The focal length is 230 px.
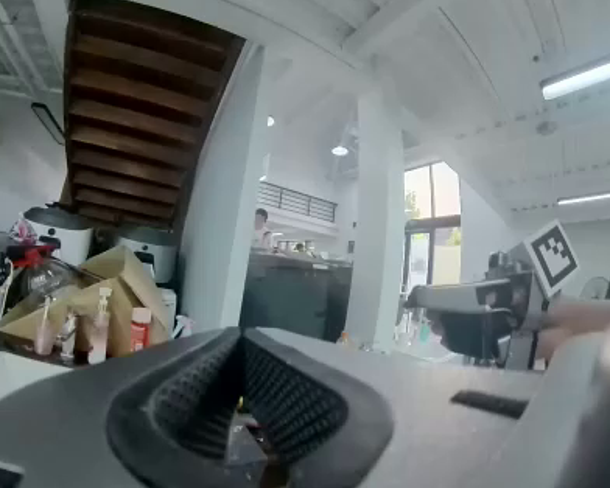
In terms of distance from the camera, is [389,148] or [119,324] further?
[389,148]

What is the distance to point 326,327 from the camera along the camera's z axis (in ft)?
5.266

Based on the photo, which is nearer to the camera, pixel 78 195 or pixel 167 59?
pixel 167 59

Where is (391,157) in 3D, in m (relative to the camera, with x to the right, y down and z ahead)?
(0.621, -0.582, 1.596)

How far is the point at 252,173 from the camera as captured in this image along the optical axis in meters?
1.192

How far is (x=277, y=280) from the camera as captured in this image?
1.352 meters

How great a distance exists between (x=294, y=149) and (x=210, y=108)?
104.5 cm

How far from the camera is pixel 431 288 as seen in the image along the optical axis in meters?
0.267

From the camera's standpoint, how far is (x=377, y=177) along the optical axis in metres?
1.611

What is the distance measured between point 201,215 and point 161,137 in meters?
0.879

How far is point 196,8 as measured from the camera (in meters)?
0.900

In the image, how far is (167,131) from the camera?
1.707m

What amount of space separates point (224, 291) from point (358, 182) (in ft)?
4.005

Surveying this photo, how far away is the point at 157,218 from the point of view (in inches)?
99.09

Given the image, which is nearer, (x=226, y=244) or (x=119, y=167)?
(x=226, y=244)

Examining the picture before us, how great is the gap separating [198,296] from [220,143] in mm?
1335

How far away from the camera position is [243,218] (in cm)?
115.7

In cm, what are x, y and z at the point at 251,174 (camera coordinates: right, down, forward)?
(-27.6, -36.9, 118.7)

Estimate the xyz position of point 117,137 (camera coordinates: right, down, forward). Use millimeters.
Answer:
(-1722, -1002, 1596)

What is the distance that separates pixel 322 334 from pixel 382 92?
1.825m

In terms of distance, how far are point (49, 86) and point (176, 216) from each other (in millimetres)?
2220

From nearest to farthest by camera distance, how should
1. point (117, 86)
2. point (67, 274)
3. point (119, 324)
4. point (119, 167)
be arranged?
1. point (119, 324)
2. point (67, 274)
3. point (117, 86)
4. point (119, 167)

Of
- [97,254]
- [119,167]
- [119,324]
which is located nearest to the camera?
[119,324]
